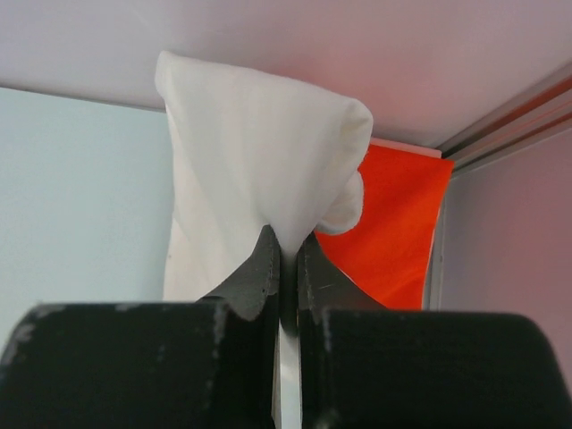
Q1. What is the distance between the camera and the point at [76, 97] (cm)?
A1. That's 36.7 cm.

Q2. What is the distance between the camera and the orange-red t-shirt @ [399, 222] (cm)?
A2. That's 33.1 cm.

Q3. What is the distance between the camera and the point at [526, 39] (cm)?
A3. That's 20.9 cm.

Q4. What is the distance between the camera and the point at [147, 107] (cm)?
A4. That's 36.9 cm.

